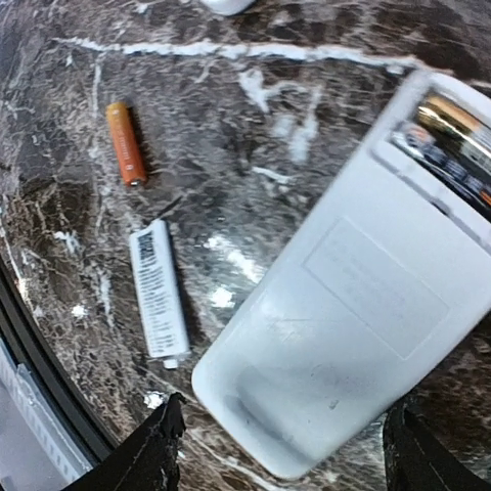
Robot self-check: advance 1.3 inches in gripper direction; still short of the orange battery?
a: Yes
b: No
=> a
How far above or below the gripper's pointing line does the orange battery sit in the in-hand camera?
a: 2.3 inches up
b: 2.3 inches down
=> a
From the wrist camera, does the orange battery show up left or right of the gripper?
a: right
b: left
=> b
